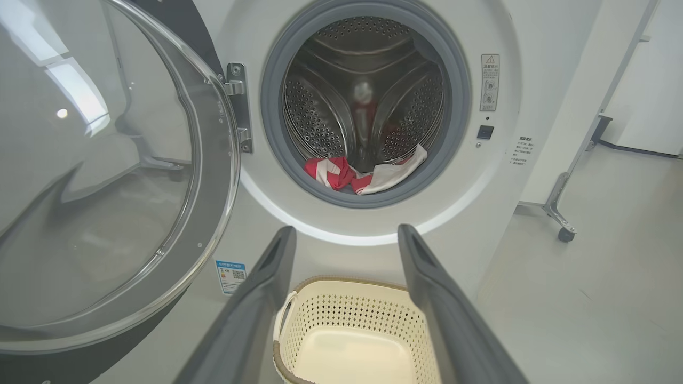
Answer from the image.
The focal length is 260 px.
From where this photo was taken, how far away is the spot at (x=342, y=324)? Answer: The camera is 572 mm from the spot at (x=342, y=324).
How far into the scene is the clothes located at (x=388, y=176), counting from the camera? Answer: It's roughly 506 mm from the lens.
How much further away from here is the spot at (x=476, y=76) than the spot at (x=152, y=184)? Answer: 85 mm more distance.
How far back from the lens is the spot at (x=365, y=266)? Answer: Somewhere near 530 mm.
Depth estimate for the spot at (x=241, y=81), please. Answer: It's about 385 mm away.
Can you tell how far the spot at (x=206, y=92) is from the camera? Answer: Somewhere near 255 mm.
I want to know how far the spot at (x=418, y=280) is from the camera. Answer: About 79 mm.
